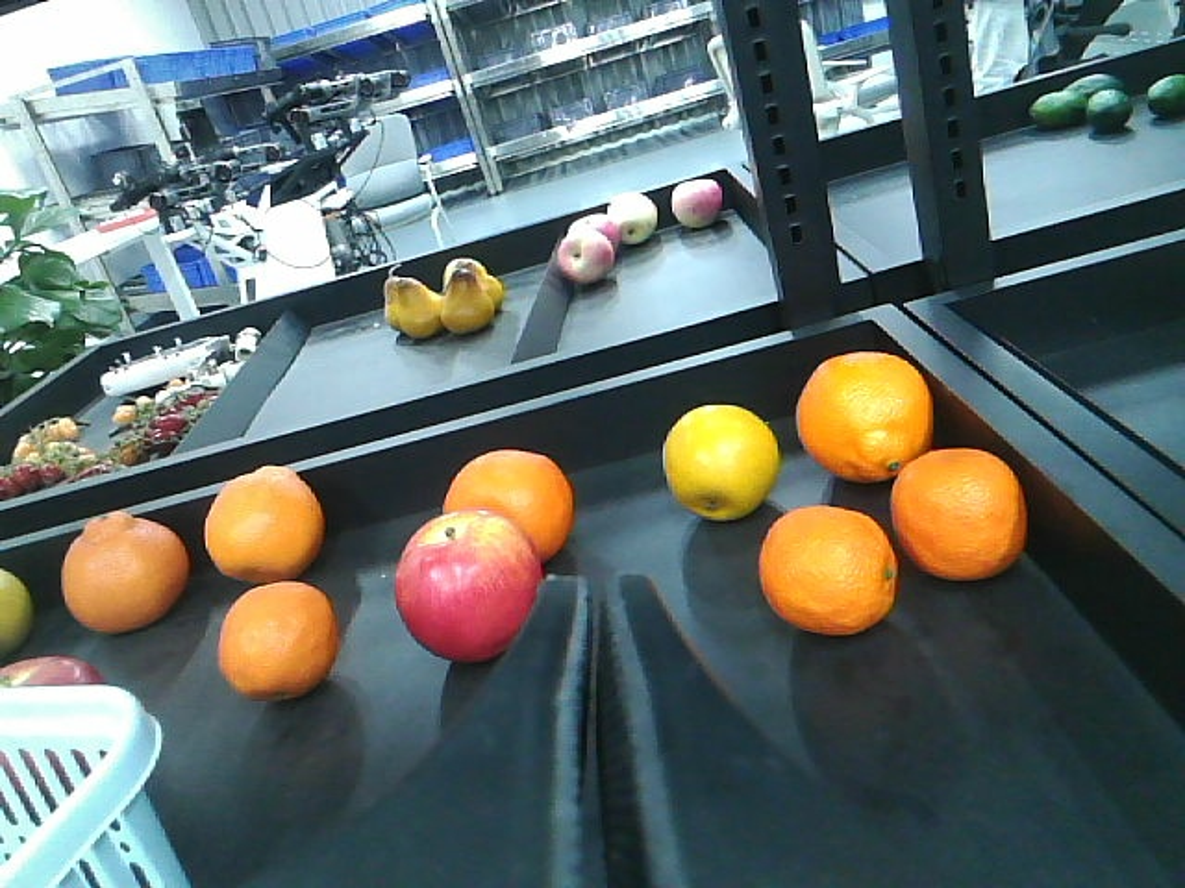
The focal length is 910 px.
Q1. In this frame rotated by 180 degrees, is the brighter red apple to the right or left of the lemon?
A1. right

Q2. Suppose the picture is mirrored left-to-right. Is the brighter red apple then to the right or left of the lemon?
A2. right

